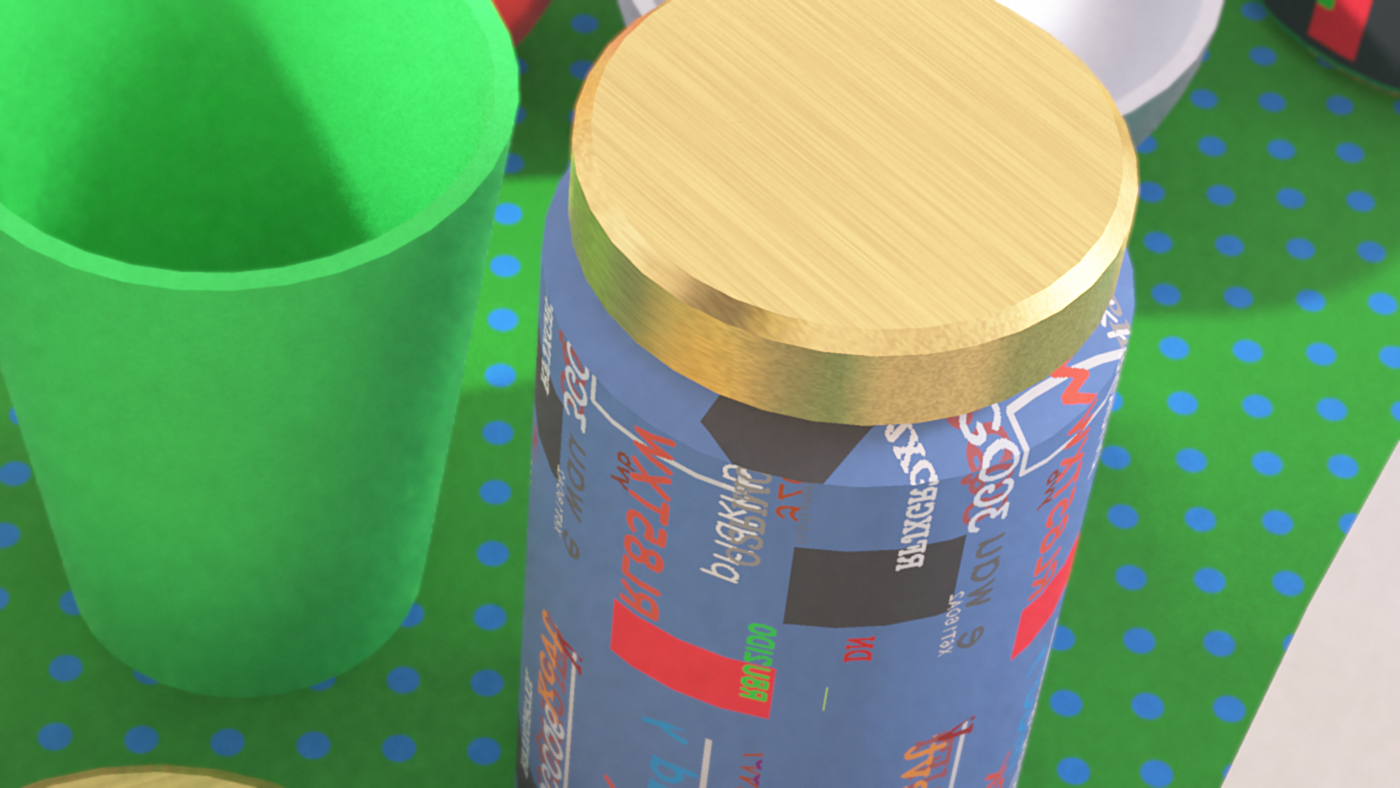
1. Is distance camera to the surface at (790,252) smaller than 18 cm? (yes/no)
no
2. Guess how far the jar at (817,395) is from the lens. Measure in cm.
33.8 cm
3. The cup at (256,392) is how far from the camera, in cm?
39.7 cm
4. Can you tell if the surface at (1335,73) is closer to the camera than the surface at (618,410)? (yes/no)
no
5. Looking at this photo, what's the depth of the surface at (346,288), in cm?
38.6 cm
6. dist the cup at (256,392) to the jar at (817,395), in cm?
9.0 cm
